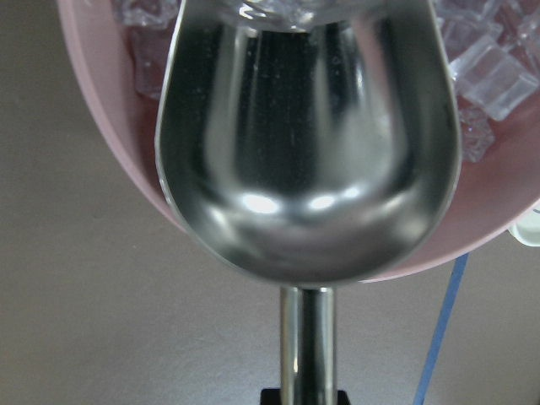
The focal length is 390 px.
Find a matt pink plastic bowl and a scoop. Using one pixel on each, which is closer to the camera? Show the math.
Matt pink plastic bowl: at (498, 187), depth ≈ 17.5 cm
Scoop: at (308, 143), depth ≈ 13.9 cm
Compare the depths: 13.9 < 17.5
Answer: scoop
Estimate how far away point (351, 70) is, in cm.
14.4
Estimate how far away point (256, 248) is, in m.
0.122
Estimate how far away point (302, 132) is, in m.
0.141
